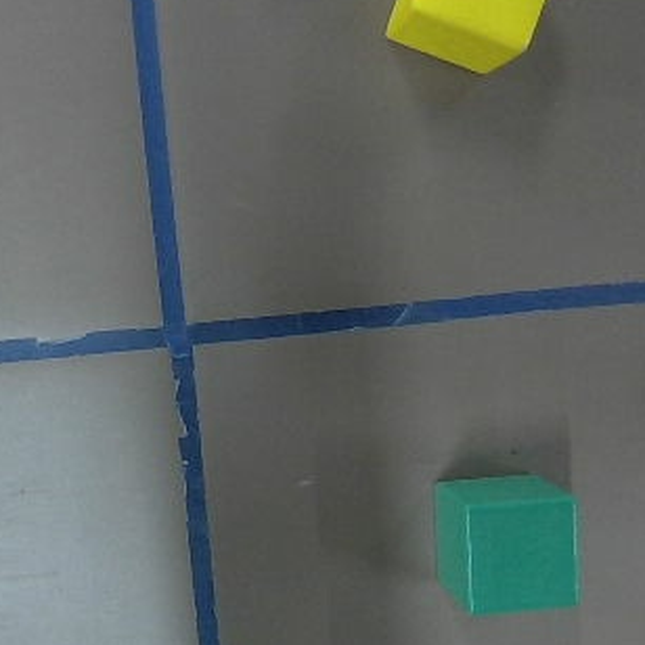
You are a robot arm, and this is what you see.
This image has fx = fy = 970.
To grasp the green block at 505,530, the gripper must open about 6.0 centimetres.
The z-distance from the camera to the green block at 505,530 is 41.0 centimetres.
